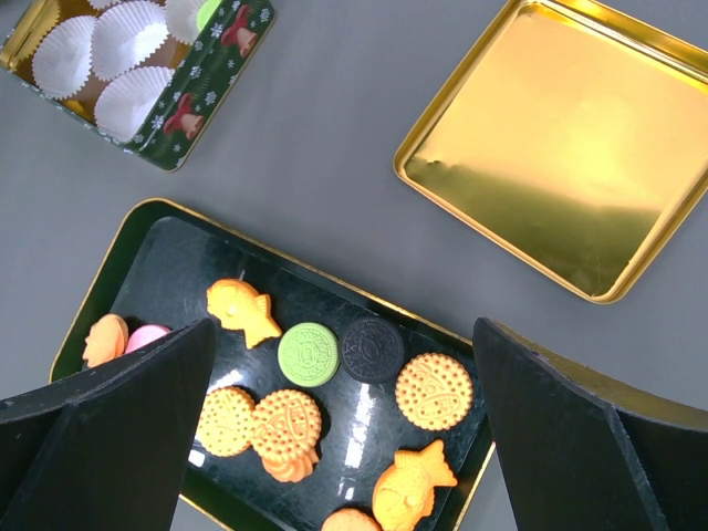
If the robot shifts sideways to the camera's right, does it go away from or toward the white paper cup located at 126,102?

away from

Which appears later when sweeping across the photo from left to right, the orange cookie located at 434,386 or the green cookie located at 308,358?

the orange cookie

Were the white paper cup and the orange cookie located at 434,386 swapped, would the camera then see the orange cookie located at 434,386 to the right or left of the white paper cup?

left

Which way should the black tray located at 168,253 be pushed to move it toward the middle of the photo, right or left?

right

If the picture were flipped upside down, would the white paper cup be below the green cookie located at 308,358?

yes

